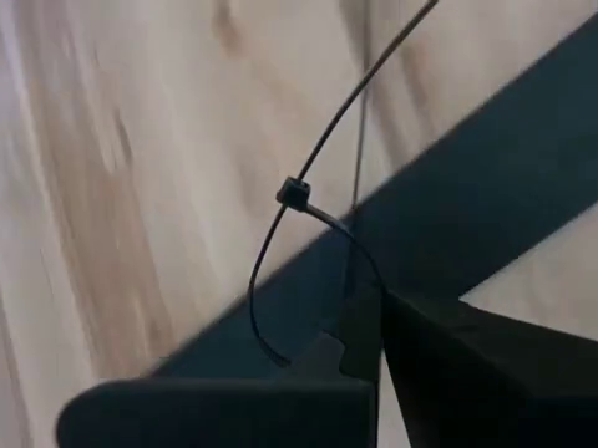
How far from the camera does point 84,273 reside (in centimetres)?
21.5

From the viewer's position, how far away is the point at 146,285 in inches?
7.90

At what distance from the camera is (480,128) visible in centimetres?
14.1

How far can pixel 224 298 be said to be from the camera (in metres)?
0.183

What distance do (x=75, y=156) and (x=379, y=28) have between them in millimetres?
164

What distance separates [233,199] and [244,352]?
0.067 meters

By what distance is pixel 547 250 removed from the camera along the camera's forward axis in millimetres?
135

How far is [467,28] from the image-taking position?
0.483 ft

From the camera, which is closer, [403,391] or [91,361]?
[403,391]

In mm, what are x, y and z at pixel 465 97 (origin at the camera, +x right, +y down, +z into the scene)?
(63, -48, 147)

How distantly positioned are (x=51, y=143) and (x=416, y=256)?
198mm

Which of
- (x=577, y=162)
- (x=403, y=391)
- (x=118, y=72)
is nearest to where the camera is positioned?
(x=403, y=391)

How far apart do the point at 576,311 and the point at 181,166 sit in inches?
6.87

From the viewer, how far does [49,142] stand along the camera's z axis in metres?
0.226

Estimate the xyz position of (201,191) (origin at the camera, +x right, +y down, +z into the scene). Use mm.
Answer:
(-44, -15, 190)

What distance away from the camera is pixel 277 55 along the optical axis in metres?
0.177

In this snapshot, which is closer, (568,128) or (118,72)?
(568,128)
